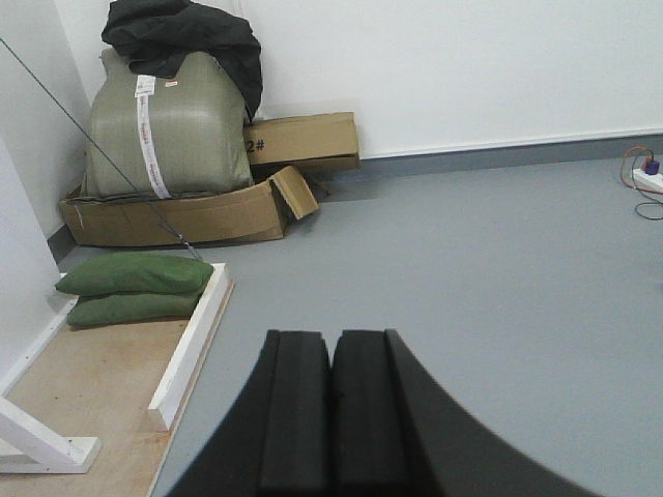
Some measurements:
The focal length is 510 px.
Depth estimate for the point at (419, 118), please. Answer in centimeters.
235.7cm

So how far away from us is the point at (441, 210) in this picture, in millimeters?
2139mm

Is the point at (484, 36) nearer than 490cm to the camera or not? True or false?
true

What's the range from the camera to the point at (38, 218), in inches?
80.9in

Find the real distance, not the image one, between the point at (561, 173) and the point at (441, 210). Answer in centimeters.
61.7cm

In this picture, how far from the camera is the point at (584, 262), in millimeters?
1695mm

